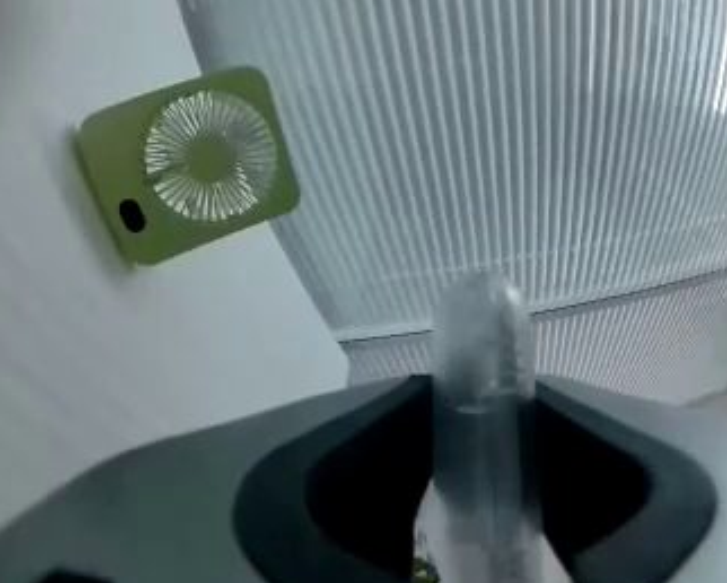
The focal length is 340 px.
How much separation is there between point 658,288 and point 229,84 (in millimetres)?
882

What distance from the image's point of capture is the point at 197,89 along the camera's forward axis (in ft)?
0.779

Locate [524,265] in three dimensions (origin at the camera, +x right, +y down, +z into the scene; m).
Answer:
(0.305, -0.042, 0.602)

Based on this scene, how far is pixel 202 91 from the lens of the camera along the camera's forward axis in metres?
0.239

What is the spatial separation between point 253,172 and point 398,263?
1.263 feet

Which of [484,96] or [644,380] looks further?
[644,380]

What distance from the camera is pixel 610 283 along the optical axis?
2.019ft

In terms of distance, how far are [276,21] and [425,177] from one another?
0.987 feet

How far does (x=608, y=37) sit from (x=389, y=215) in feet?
1.412

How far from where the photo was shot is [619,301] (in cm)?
64.3

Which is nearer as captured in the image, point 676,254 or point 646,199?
point 646,199

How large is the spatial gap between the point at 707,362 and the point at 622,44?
4.230 feet

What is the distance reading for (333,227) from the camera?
58.8 centimetres

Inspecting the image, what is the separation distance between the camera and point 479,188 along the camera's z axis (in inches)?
19.36

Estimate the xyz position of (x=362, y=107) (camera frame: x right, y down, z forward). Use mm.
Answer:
(-12, -246, 424)

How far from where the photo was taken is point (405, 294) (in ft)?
2.280

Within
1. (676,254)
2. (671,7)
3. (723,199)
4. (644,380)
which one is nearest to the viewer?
(671,7)

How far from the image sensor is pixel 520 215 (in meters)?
0.519

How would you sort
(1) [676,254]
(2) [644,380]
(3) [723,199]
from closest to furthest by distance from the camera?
(3) [723,199], (1) [676,254], (2) [644,380]

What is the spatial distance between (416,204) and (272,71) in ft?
0.955

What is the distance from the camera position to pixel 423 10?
1.037ft

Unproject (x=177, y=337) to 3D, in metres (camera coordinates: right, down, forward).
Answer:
(-0.187, 0.050, 0.349)

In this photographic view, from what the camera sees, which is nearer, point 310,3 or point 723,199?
point 310,3
